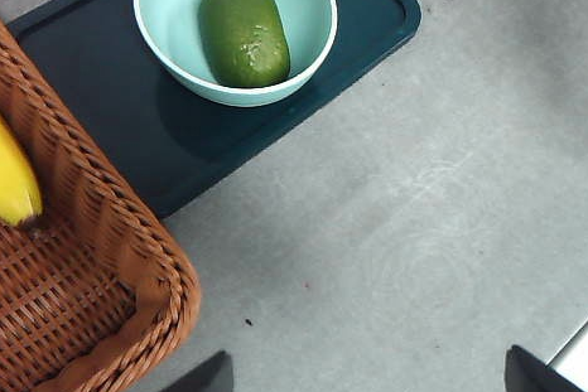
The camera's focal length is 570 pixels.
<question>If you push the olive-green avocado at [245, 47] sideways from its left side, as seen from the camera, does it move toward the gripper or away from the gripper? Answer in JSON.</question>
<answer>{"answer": "toward the gripper"}</answer>
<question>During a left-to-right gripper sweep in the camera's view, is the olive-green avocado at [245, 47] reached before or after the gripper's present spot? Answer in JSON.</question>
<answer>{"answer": "before"}</answer>
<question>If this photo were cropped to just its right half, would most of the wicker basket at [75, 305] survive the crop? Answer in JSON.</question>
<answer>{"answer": "no"}</answer>
